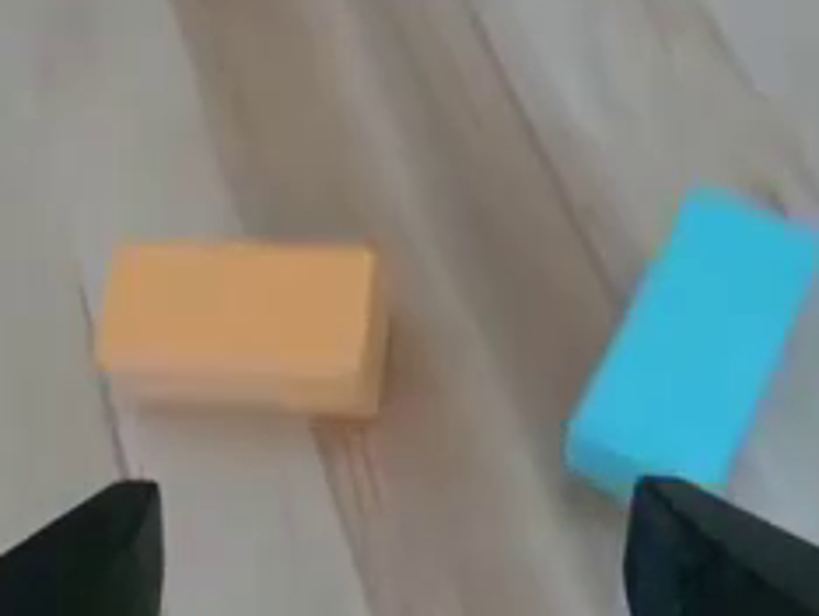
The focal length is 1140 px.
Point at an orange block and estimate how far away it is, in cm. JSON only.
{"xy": [246, 323], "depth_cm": 24.5}
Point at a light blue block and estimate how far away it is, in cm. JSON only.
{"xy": [666, 414], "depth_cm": 22.0}
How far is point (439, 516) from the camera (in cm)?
25.0
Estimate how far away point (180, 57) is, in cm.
31.6
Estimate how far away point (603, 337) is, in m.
0.260
